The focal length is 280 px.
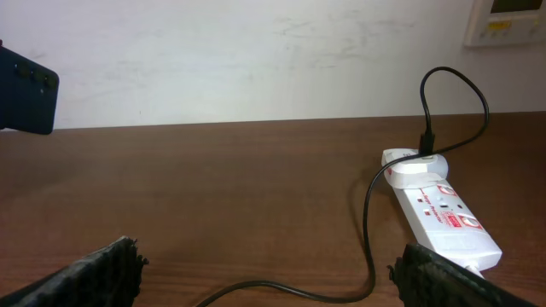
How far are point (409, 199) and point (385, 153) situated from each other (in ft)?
0.352

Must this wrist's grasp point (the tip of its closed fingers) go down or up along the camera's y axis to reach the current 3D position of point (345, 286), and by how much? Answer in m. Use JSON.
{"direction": "down", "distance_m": 0.094}

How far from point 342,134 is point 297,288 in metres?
0.348

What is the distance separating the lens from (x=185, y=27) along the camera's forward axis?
0.544m

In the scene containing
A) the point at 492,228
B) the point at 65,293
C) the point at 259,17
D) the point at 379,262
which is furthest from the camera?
the point at 259,17

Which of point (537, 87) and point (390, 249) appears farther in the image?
point (537, 87)

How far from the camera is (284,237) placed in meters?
0.323

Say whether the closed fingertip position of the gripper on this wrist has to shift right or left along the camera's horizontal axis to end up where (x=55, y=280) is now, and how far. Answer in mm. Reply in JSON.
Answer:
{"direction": "left", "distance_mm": 49}

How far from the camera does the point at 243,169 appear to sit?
0.459 metres

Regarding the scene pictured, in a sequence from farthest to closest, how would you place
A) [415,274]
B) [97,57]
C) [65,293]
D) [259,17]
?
[97,57] > [259,17] > [415,274] > [65,293]

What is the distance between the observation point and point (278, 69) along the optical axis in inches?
22.55

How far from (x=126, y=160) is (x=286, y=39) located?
0.381 meters

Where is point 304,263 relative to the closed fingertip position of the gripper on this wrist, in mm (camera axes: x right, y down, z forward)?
(36, 81, 196)

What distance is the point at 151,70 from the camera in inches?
23.17

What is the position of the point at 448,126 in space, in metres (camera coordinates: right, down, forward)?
(0.355, -0.052, 0.548)

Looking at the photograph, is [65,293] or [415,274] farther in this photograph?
[415,274]

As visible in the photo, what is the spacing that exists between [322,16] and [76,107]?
0.587 m

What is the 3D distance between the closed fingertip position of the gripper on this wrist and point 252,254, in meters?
0.223

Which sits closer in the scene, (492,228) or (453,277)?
(453,277)

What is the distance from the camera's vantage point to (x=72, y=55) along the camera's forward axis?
583 millimetres

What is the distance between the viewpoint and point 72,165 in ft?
1.662

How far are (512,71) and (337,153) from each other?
40.6cm

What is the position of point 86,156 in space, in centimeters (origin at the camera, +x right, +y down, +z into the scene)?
(-36.0, 0.8, 53.7)

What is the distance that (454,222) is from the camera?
0.950ft

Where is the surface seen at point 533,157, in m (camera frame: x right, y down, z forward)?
(0.417, 0.008, 0.435)

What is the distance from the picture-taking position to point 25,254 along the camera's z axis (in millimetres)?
325
